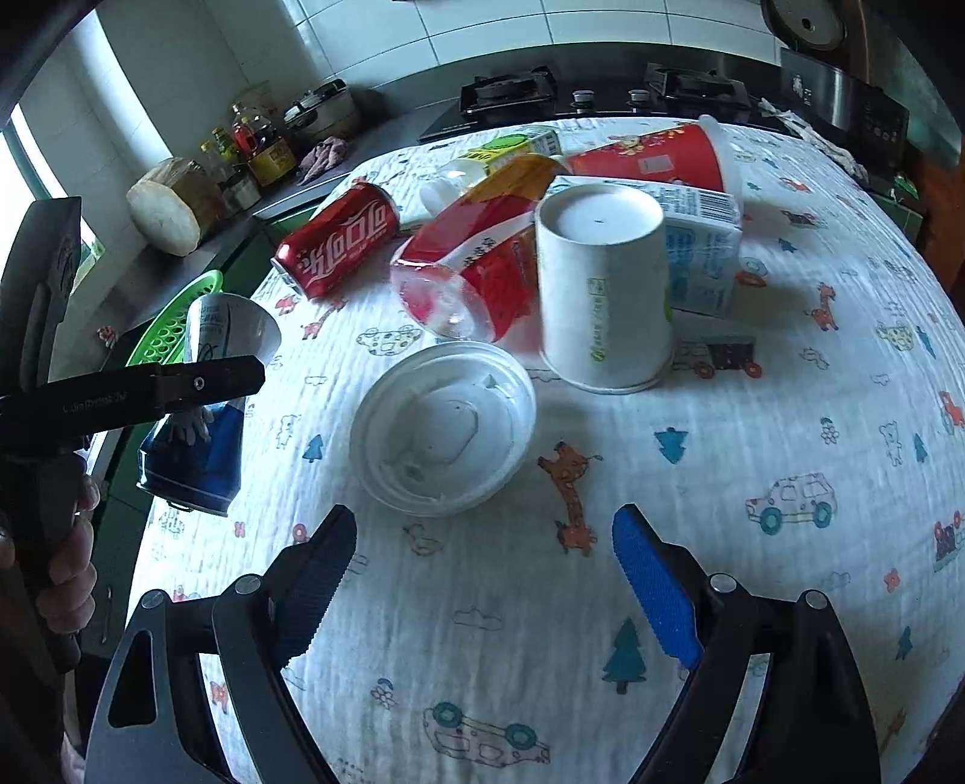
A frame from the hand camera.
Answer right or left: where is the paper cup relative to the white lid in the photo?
right
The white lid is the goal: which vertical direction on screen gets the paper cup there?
down
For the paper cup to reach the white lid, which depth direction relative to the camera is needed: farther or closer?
farther
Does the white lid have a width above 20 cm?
no
